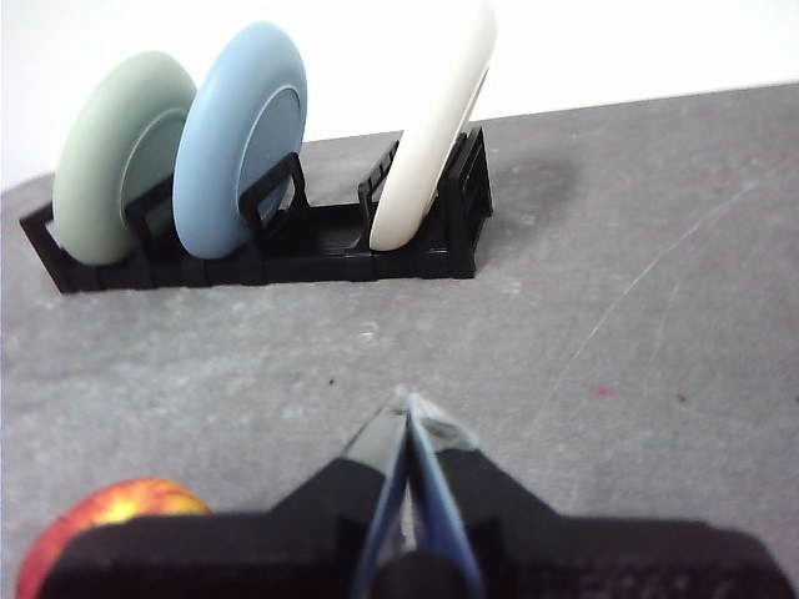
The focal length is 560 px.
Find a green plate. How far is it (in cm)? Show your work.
Pixel: (119, 156)
Edge pixels: (70, 255), (167, 55)
Size in the image = sqrt((167 - 70)^2 + (255 - 55)^2) = 222 px
True size ≈ 18.4 cm
Depth = focal length * true size / size in the image = 560 * 18.4 / 222 = 46.4 cm
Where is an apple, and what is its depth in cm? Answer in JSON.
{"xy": [90, 509], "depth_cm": 21.5}
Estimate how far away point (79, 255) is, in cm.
48.0
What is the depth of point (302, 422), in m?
0.326
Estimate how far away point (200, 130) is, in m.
0.383
